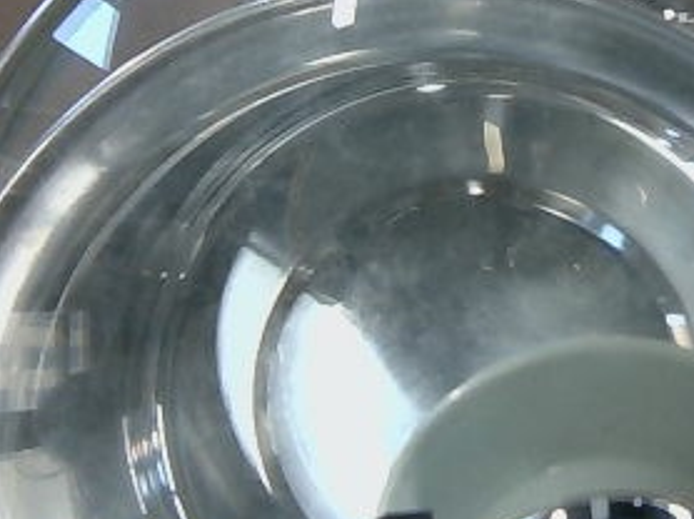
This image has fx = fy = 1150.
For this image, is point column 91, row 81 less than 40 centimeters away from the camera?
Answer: yes
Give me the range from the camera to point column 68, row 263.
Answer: 23.6 centimeters
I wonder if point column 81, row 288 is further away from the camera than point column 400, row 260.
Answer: no
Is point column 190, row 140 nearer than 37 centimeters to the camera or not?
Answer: yes
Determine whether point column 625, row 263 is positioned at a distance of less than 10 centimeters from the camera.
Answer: no
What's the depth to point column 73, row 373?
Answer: 24.8 centimeters
